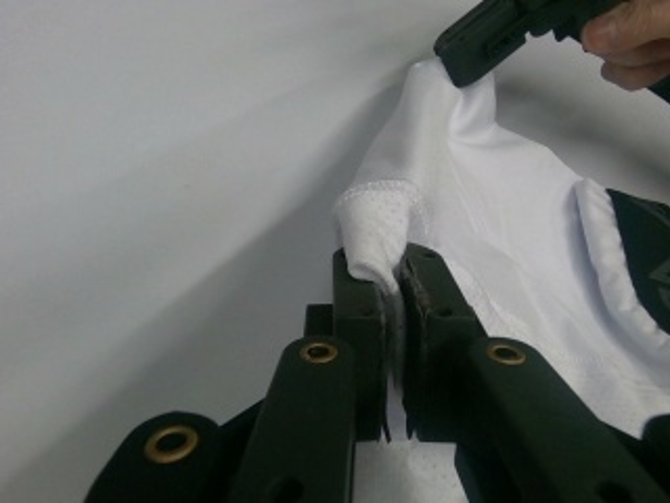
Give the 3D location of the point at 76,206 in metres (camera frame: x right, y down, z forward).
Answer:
(-0.085, -0.015, 0.149)

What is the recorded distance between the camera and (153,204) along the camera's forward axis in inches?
6.32

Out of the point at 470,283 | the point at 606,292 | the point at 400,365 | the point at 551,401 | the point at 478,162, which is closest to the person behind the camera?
the point at 551,401

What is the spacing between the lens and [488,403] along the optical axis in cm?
6.3

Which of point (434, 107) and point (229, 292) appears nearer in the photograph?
point (229, 292)

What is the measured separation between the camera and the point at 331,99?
231 mm

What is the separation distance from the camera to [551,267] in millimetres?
201

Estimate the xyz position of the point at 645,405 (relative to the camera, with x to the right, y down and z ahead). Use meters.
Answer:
(0.121, 0.060, 0.173)

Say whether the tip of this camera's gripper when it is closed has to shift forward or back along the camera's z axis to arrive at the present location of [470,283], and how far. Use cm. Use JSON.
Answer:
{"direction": "forward", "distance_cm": 6.2}

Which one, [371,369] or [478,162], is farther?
[478,162]

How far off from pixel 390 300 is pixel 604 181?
0.809 feet

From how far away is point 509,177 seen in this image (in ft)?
0.740

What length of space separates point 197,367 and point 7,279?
2.33 inches

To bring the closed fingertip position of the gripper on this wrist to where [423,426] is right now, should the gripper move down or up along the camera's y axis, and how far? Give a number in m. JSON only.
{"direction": "down", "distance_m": 0.025}

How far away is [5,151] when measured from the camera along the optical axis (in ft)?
0.498

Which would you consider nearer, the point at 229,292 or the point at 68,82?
the point at 229,292

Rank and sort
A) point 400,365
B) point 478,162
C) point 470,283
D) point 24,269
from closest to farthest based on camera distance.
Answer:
1. point 400,365
2. point 24,269
3. point 470,283
4. point 478,162

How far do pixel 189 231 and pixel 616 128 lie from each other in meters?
0.318

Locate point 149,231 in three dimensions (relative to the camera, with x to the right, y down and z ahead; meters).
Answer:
(-0.063, -0.007, 0.154)

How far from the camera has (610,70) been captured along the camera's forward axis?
264 millimetres

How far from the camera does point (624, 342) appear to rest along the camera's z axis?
188 mm

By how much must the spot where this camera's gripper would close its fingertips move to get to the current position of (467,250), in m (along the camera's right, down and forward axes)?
(0.043, -0.007, 0.076)

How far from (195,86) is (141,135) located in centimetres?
4.0

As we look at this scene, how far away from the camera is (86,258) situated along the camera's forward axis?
14.1 centimetres

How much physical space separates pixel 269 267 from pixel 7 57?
131mm

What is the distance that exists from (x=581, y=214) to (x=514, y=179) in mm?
40

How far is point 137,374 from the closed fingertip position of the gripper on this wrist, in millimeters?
75
